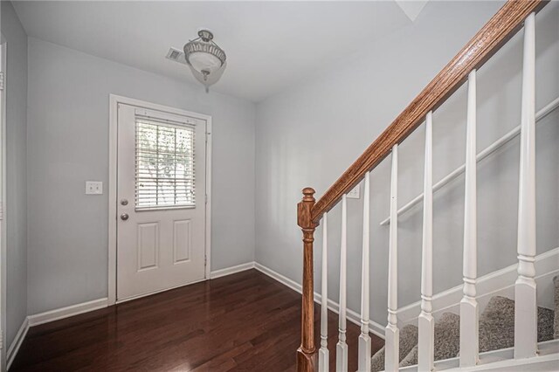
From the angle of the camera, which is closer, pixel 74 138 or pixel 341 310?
pixel 341 310

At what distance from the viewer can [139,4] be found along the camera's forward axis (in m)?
1.60

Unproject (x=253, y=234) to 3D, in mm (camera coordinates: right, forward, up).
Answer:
(-375, 3346, -705)

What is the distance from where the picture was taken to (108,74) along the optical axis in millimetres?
2281

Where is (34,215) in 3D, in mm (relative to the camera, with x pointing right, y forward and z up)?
(-2079, 1951, -248)

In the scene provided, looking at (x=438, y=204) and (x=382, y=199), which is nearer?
(x=438, y=204)

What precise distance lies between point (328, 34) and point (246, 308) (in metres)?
2.56

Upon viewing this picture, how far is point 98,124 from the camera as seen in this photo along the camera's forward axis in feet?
7.30

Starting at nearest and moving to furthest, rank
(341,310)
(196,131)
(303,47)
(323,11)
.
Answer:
1. (341,310)
2. (323,11)
3. (303,47)
4. (196,131)

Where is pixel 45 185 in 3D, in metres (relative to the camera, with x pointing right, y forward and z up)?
(-2.03, 2.00, 0.00)

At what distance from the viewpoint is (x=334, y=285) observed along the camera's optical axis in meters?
2.23

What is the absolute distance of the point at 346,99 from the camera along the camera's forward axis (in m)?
2.15

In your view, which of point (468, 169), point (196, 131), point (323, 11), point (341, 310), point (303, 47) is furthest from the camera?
point (196, 131)

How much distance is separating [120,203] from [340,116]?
7.72ft

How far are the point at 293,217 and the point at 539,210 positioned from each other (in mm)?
1938

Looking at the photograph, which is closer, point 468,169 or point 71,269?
point 468,169

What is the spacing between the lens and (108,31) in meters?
1.87

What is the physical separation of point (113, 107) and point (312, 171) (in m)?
2.11

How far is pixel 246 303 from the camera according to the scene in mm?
2354

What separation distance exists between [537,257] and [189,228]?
288 centimetres

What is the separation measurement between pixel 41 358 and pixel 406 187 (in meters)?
2.87

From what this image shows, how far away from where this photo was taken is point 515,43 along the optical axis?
1.28 m

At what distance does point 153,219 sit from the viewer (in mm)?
2541
